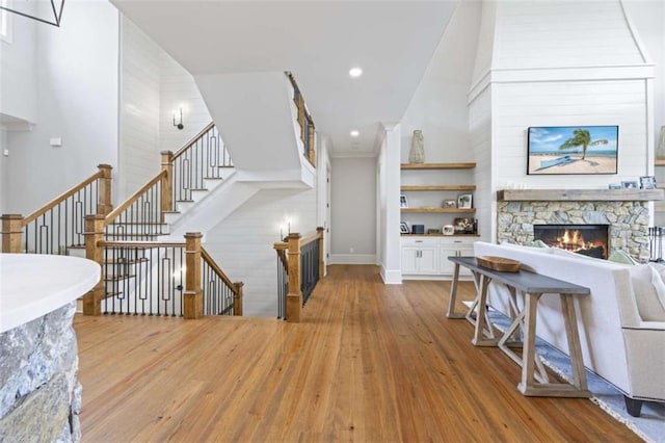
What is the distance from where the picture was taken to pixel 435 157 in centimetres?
646

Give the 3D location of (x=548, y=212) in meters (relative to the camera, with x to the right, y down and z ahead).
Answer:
(3.74, -0.15, 5.27)

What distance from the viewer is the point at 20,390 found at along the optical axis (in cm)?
75

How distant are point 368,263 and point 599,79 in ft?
18.7

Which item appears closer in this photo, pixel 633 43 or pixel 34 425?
pixel 34 425

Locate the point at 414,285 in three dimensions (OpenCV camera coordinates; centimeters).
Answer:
(144, 112, 535)

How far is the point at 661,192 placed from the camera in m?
4.86

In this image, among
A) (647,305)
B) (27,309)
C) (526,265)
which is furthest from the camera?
(526,265)

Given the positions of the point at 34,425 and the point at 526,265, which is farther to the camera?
the point at 526,265

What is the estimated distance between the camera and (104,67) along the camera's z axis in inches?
207

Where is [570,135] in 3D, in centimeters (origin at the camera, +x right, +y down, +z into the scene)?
(416, -150, 530)

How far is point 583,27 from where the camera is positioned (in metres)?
5.34

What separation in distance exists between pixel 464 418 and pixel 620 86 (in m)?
6.52

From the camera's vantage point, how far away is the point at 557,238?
5.36m

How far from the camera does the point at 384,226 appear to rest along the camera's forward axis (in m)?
5.60

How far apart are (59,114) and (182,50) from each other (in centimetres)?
396

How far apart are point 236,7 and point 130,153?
170 inches

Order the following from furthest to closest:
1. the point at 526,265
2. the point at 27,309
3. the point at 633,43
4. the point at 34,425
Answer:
1. the point at 633,43
2. the point at 526,265
3. the point at 34,425
4. the point at 27,309

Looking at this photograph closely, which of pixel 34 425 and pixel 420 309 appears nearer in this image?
pixel 34 425

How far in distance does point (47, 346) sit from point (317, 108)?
14.0 feet

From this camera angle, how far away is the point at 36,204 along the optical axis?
5.25 m

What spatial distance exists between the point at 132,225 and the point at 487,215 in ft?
19.5

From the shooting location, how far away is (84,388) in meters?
2.00
